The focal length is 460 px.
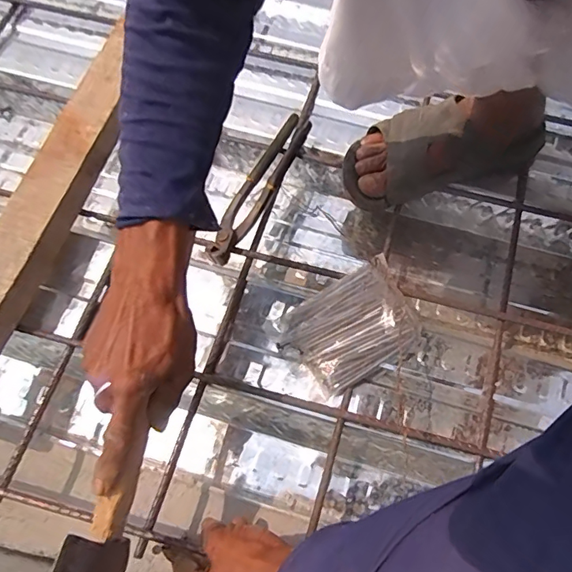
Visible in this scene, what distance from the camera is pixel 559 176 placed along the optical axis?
1.895 feet

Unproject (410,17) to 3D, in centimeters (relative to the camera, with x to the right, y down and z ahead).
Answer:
(7.0, -14.6, 26.3)

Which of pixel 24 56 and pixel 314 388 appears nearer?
pixel 314 388

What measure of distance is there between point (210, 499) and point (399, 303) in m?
0.290

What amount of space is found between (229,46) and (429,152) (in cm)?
26.7

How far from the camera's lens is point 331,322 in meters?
0.496

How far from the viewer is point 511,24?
0.252m

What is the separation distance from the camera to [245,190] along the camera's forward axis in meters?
0.561

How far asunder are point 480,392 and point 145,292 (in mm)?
345

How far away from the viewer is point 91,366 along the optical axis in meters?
0.358

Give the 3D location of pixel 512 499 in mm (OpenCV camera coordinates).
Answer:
(100, 94, 186)

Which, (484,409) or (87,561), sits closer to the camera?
(87,561)

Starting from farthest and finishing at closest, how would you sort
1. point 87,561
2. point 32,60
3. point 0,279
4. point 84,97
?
1. point 32,60
2. point 84,97
3. point 0,279
4. point 87,561

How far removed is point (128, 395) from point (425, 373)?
0.300 meters

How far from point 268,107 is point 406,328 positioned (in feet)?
1.139

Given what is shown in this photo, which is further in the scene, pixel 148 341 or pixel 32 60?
pixel 32 60

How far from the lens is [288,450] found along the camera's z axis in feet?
1.672

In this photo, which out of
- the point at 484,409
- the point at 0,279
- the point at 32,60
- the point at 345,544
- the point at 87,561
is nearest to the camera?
the point at 345,544

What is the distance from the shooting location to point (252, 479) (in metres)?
0.505

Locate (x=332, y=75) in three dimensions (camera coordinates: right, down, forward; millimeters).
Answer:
(33, -136, 316)

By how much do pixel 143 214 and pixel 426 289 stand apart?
357 mm

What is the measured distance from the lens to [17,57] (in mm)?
731

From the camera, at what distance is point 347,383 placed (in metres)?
0.473
